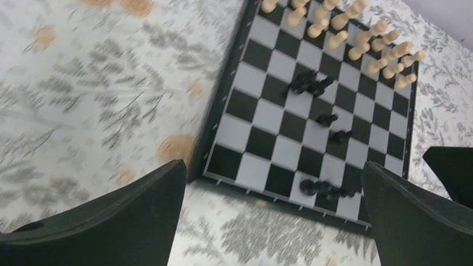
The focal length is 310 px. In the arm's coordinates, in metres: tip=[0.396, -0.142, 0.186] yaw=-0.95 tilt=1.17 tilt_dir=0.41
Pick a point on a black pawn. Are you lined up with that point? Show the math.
Black pawn: pixel (326, 119)
Spot straight below the gripper: (196, 188)
Error right in the picture: about 0.145 m
Error up in the picture: about 0.084 m
Picture right, in the arm's axes = (cos(yaw), sin(yaw)) = (cos(-0.95), sin(-0.95)) = (0.582, -0.813)
Picture up, in the arm's axes = (-sin(yaw), cos(yaw)) = (0.813, 0.582)
Move = error right * picture right + error up * picture up = 0.145 * (0.582, -0.813) + 0.084 * (0.813, 0.582) = (0.153, -0.069) m
Goal = tip + move = (0.396, -0.142) + (0.153, -0.069) = (0.549, -0.211) m
Length of the move = sqrt(0.153^2 + (-0.069)^2) = 0.168 m
Lined up (within 0.02 m)? 0.168 >= 0.02, so no
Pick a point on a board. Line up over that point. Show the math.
Board: pixel (264, 149)
Spot straight below the gripper: (196, 188)
Error right in the picture: about 0.068 m
Error up in the picture: about 0.042 m
Picture right, in the arm's axes = (cos(yaw), sin(yaw)) = (cos(-0.95), sin(-0.95)) = (0.582, -0.813)
Picture up, in the arm's axes = (-sin(yaw), cos(yaw)) = (0.813, 0.582)
Move = error right * picture right + error up * picture up = 0.068 * (0.582, -0.813) + 0.042 * (0.813, 0.582) = (0.074, -0.031) m
Goal = tip + move = (0.396, -0.142) + (0.074, -0.031) = (0.470, -0.173) m
Length of the move = sqrt(0.074^2 + (-0.031)^2) = 0.080 m
Lined up to begin with (within 0.02 m)? 0.080 >= 0.02, so no
